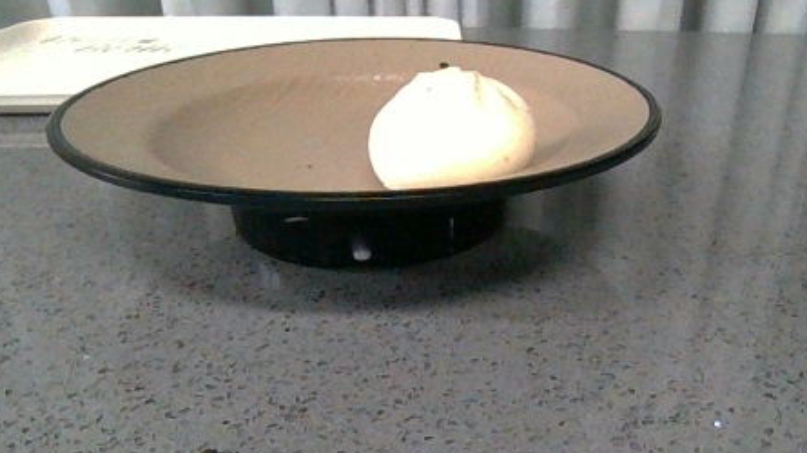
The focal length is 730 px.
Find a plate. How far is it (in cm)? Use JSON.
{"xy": [258, 129], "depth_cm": 31.8}
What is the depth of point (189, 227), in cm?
29.1
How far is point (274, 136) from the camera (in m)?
0.319
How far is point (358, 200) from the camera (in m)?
0.191
